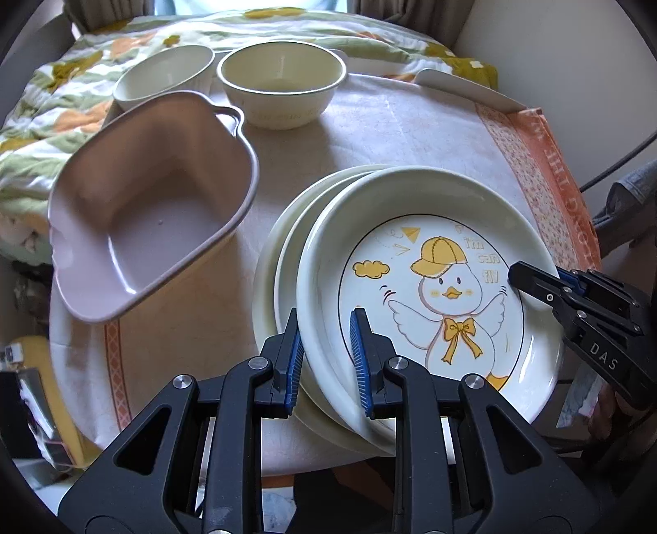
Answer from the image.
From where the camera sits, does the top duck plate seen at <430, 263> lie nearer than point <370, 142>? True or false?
True
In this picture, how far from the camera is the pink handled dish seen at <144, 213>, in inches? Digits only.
6.4
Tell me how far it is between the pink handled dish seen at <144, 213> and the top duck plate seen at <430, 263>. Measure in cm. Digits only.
21.5
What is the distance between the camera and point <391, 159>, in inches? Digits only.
9.0
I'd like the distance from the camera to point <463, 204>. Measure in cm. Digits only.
15.7
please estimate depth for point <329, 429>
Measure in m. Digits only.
0.106
